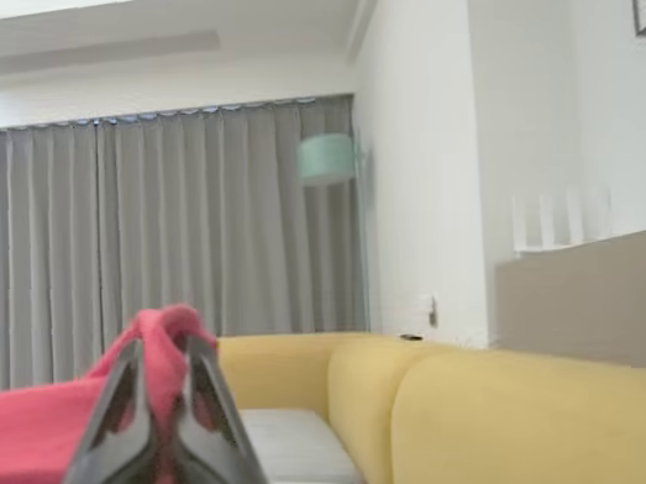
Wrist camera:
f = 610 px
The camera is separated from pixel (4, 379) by 3.3 metres.
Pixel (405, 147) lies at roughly 2.7 metres from the camera.
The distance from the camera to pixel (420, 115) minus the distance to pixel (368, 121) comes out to -1.0 metres.
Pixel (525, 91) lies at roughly 1.9 metres from the camera.
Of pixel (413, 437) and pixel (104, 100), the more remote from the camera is pixel (104, 100).
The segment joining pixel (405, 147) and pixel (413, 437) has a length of 1.6 metres.
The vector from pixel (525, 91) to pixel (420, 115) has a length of 0.6 metres.
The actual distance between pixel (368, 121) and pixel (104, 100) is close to 1.6 metres.
